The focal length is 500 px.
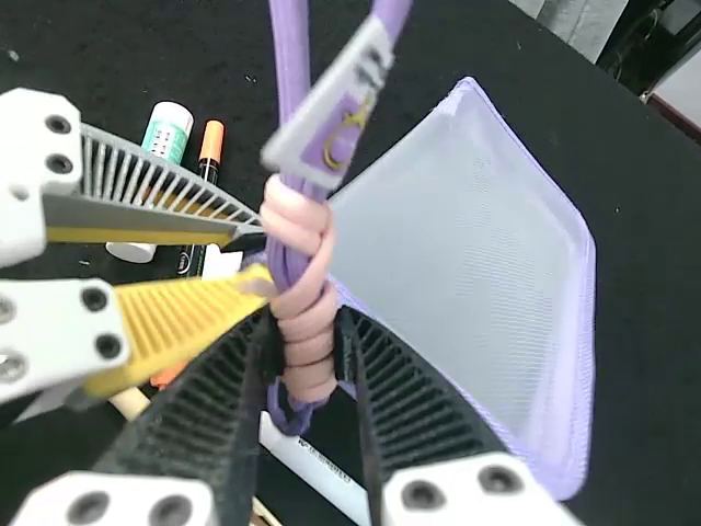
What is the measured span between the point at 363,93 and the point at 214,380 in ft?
0.219

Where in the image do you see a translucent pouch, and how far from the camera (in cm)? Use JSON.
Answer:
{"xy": [471, 275], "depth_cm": 27.6}

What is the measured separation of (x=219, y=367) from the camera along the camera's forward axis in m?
0.100

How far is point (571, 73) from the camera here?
38.6 cm

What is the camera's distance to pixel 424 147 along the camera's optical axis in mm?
314

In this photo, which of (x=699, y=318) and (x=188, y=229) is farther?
(x=699, y=318)

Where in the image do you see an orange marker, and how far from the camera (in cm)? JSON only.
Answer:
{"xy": [209, 144], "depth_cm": 25.6}

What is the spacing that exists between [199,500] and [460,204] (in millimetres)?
255

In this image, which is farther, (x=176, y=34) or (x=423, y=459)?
(x=176, y=34)

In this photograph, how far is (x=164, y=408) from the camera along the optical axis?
87mm

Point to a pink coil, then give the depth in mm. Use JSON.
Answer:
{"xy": [308, 324], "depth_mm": 116}

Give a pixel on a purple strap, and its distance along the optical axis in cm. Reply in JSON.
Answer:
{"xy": [287, 99], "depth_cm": 10.9}

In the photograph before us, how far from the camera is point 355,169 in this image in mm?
293

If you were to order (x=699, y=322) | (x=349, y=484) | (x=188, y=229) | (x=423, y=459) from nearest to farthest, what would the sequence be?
(x=423, y=459)
(x=188, y=229)
(x=349, y=484)
(x=699, y=322)

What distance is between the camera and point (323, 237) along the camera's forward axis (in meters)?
0.114

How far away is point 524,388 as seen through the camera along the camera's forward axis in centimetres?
25.0

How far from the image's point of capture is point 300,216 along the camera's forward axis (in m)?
0.110

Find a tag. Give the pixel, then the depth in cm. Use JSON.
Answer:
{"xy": [330, 104], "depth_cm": 10.6}

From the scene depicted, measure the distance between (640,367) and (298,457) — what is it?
0.632ft

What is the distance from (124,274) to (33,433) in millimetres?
72

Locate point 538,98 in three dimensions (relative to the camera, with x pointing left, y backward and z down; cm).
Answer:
(-14.1, -36.4, -11.6)

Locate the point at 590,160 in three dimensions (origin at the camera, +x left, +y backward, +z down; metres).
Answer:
(-0.170, -0.344, -0.067)
